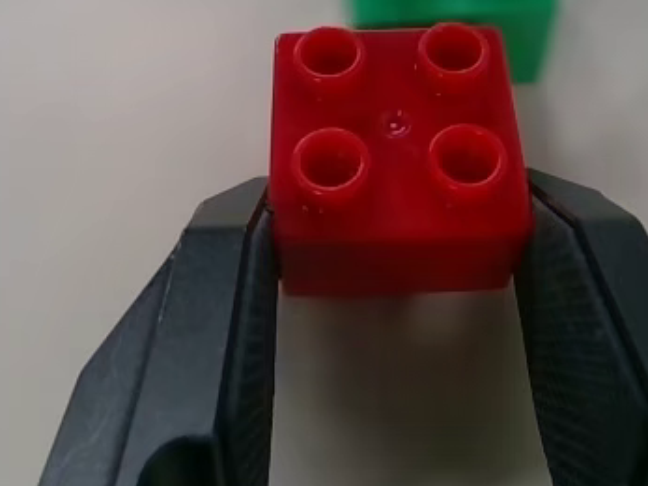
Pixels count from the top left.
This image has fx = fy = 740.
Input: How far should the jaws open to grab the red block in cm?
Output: About 2.9 cm across.
